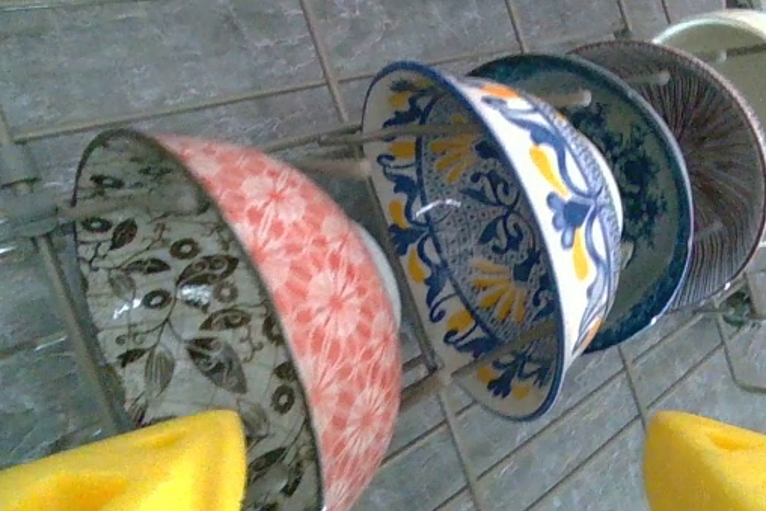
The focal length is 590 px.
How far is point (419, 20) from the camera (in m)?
0.303
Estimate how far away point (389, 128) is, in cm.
21.6
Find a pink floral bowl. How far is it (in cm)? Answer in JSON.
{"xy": [297, 300], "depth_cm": 11.2}
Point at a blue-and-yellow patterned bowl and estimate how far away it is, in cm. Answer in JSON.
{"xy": [507, 246], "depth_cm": 23.0}
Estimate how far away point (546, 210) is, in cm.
14.5
